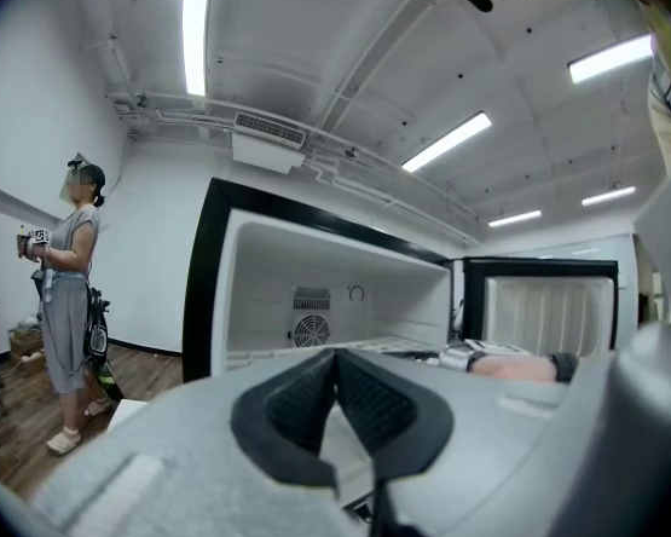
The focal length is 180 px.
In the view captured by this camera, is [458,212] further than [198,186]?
Yes

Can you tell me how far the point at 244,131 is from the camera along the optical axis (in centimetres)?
164.7

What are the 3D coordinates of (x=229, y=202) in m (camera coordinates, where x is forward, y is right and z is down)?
(0.128, -0.085, -0.053)

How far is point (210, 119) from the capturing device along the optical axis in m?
1.564

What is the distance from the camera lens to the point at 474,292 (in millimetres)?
289

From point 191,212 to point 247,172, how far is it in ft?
3.201

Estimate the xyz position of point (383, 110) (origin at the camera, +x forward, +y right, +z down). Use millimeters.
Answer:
(1926, 674, -2089)

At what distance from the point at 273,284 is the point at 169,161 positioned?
10.026ft

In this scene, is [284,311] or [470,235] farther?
[470,235]

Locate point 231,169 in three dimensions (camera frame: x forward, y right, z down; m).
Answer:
(2.191, -1.490, -1.425)

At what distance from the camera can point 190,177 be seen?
192.8 cm

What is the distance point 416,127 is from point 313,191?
1.842 m

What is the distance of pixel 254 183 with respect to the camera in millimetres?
2347

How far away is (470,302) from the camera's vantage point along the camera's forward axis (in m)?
0.290

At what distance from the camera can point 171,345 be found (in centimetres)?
179.4

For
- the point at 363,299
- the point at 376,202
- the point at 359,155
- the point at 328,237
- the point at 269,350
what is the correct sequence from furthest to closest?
the point at 376,202 → the point at 359,155 → the point at 363,299 → the point at 269,350 → the point at 328,237

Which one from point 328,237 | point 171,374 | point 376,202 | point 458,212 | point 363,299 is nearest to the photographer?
point 328,237

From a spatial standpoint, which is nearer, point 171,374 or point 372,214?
point 171,374

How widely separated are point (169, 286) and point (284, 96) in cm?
278.6

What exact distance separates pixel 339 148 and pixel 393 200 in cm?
121.3

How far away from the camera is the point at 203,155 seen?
1.996m

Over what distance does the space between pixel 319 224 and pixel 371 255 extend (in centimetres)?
9.1

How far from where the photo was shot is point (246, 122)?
1.566m
